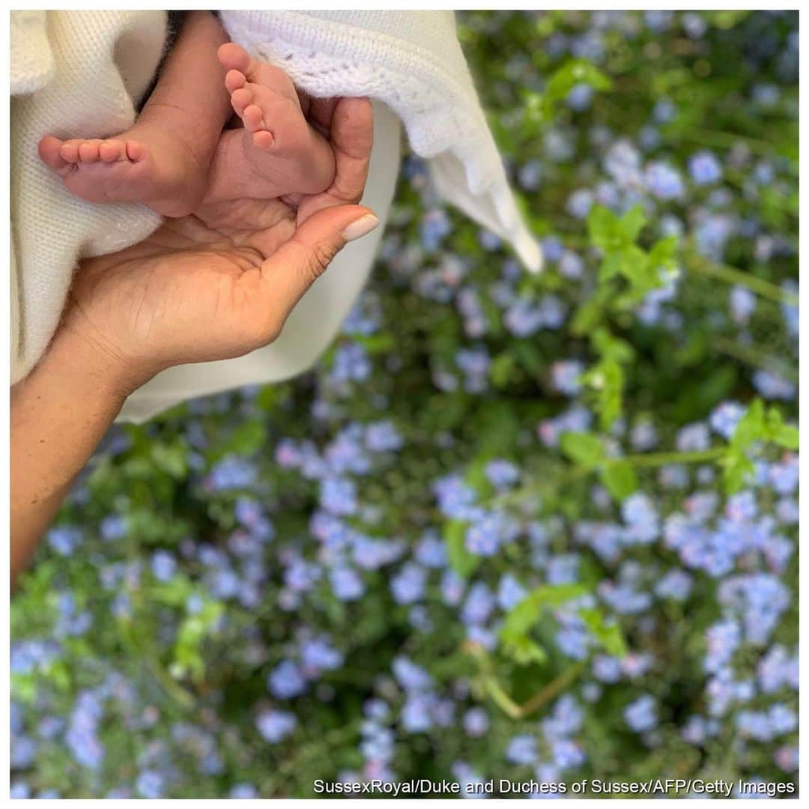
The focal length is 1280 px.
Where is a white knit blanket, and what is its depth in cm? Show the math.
Location: (305, 47)
Endpoints: (14, 164), (472, 91)
Span in the image = √((472 - 14)² + (164 - 91)²) = 464 px
True span ≈ 21.0 cm
Depth = focal length × true span / span in the image = 1280 × 21.0 / 464 = 57.9 cm
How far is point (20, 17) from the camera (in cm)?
55.6
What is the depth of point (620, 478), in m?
0.773
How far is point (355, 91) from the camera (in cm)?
57.9
